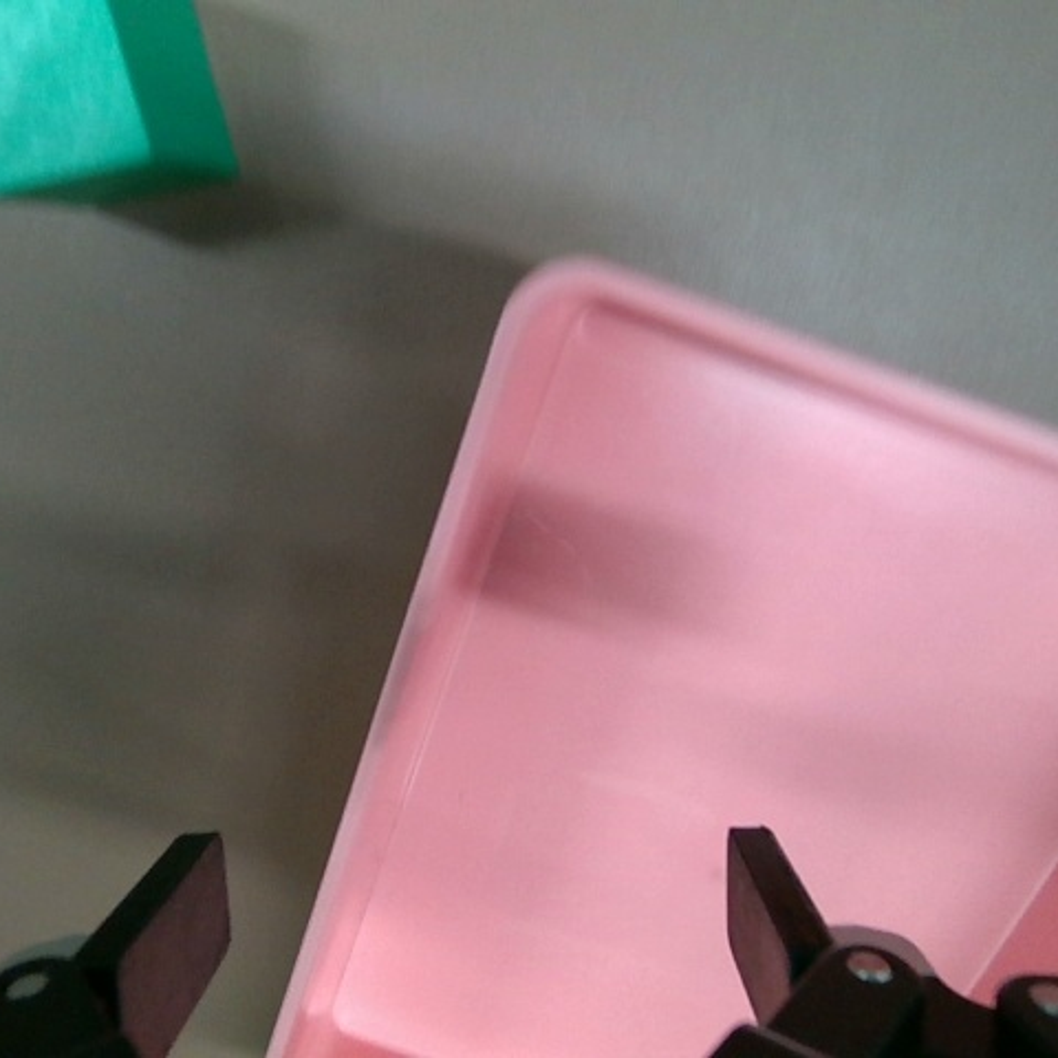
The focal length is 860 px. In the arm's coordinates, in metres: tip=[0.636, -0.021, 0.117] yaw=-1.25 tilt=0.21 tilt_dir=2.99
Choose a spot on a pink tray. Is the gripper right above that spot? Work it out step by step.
Pink tray: at (746, 578)
Going straight down, the gripper lands at: (530, 612)
Gap right in the image ≈ 0.067 m
Gap up in the image ≈ 0.014 m
Image right, in the arm's axes = (cos(yaw), sin(yaw)) = (cos(-1.25), sin(-1.25)) = (0.315, -0.949)
Image up, in the arm's axes = (-sin(yaw), cos(yaw)) = (0.949, 0.315)
Move = gap right · image right + gap up · image up = 0.067 · (0.315, -0.949) + 0.014 · (0.949, 0.315) = (0.034, -0.059) m
Goal = tip + move = (0.636, -0.021) + (0.034, -0.059) = (0.670, -0.080) m
Length of the move = √(0.034² + (-0.059)²) = 0.068 m
Lined up (within 0.02 m)? 0.068 ≥ 0.02, so no
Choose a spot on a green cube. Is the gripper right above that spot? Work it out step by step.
Green cube: at (76, 100)
Going straight down, the gripper lands at: (530, 612)
Gap right in the image ≈ -0.098 m
Gap up in the image ≈ 0.144 m
Image right, in the arm's axes = (cos(yaw), sin(yaw)) = (cos(-1.25), sin(-1.25)) = (0.315, -0.949)
Image up, in the arm's axes = (-sin(yaw), cos(yaw)) = (0.949, 0.315)
Move = gap right · image right + gap up · image up = -0.098 · (0.315, -0.949) + 0.144 · (0.949, 0.315) = (0.106, 0.138) m
Goal = tip + move = (0.636, -0.021) + (0.106, 0.138) = (0.742, 0.117) m
Length of the move = √(0.106² + 0.138²) = 0.174 m
Lined up (within 0.02 m)? 0.174 ≥ 0.02, so no
